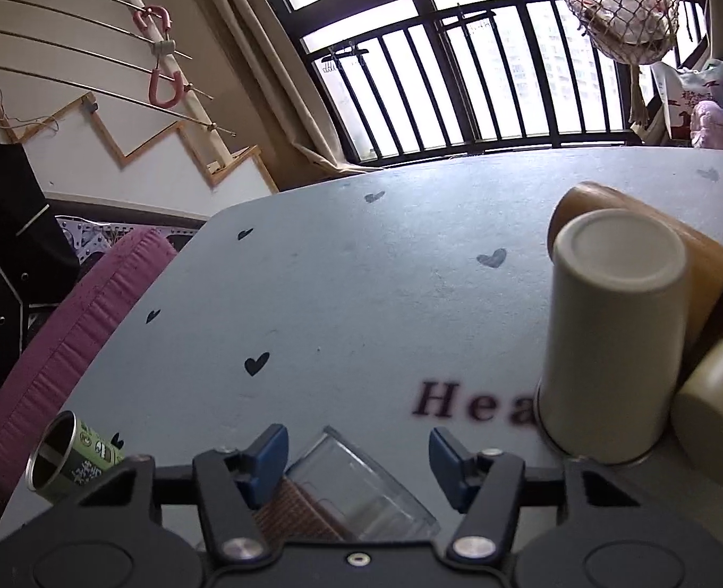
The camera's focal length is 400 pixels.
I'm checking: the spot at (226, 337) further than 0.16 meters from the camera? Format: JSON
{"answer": true}
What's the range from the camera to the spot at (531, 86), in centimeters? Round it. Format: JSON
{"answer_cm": 149}
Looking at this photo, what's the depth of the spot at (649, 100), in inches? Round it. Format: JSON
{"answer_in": 48}
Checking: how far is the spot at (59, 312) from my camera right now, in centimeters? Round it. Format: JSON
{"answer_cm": 68}
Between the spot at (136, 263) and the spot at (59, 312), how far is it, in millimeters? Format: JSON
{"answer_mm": 214}
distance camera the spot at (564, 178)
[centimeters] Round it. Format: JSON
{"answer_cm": 35}
